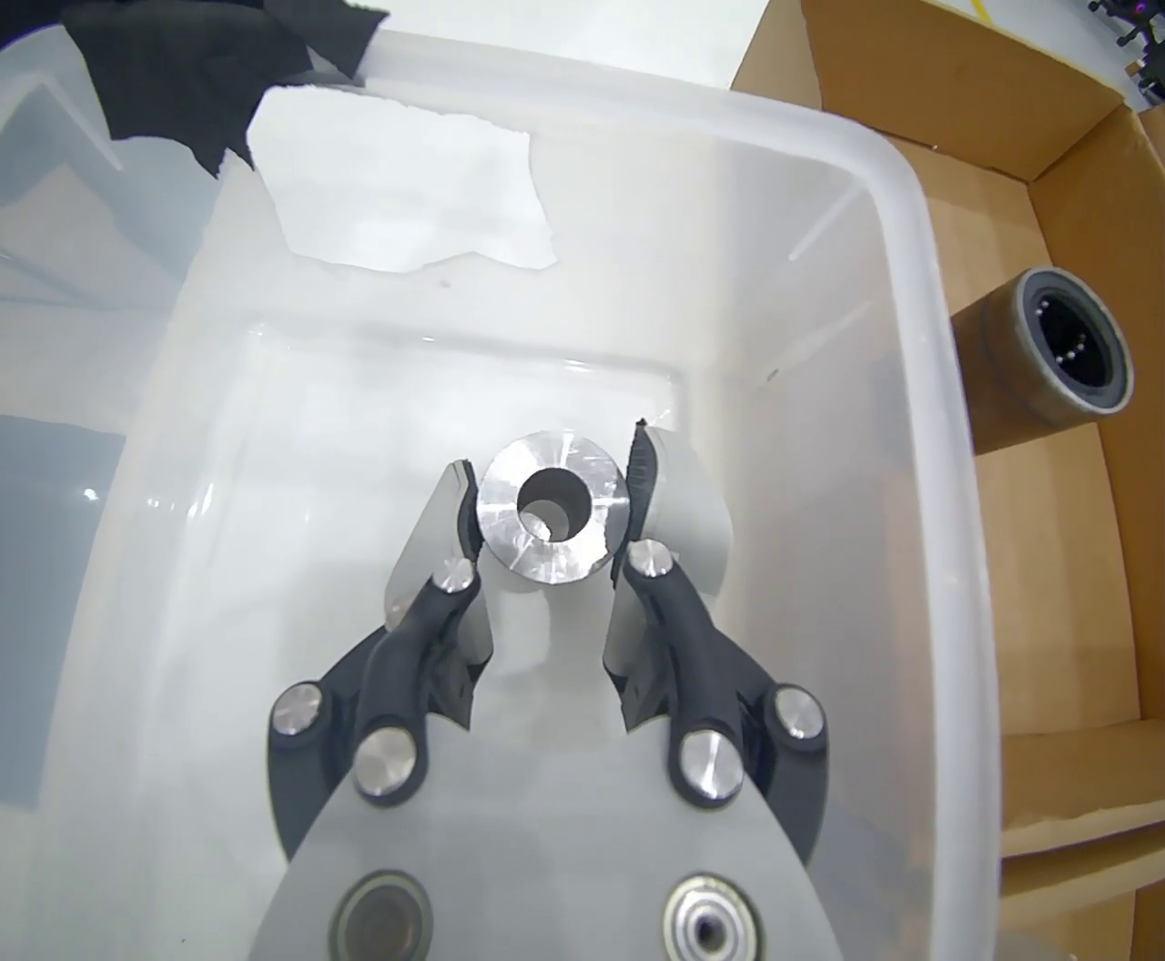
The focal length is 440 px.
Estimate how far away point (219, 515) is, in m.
0.146
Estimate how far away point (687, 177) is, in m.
0.098
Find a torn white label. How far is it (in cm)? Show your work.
Pixel: (369, 181)
Endpoints: (255, 163), (542, 210)
Span in the image = sqrt((542 - 255)^2 + (210 - 163)^2) = 291 px
True span: about 7.0 cm
Depth = focal length * true span / span in the image = 440 * 7.0 / 291 = 10.6 cm
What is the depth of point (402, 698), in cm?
6.4
